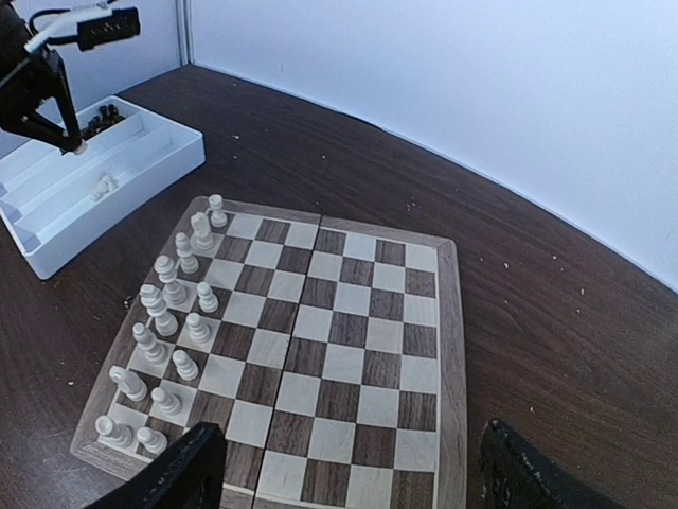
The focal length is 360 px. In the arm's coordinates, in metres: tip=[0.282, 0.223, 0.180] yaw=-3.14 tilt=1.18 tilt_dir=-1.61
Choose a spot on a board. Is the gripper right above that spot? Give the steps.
Board: at (331, 381)
Where the gripper would land: (326, 491)
Offset right in the image ≈ 0.002 m
Offset up in the image ≈ 0.083 m
Image right, in the arm's axes = (cos(yaw), sin(yaw)) = (cos(-3.14), sin(-3.14)) = (-1.000, -0.002)
Image up, in the arm's axes = (-sin(yaw), cos(yaw)) = (0.002, -1.000)
Move = offset right · image right + offset up · image up = 0.002 · (-1.000, -0.002) + 0.083 · (0.002, -1.000) = (-0.002, -0.083) m
Goal = tip + move = (0.282, 0.223) + (-0.002, -0.083) = (0.280, 0.140) m
Distance to move = √((-0.002)² + (-0.083)²) = 0.083 m
Lined up (within 0.02 m)? 0.083 ≥ 0.02, so no
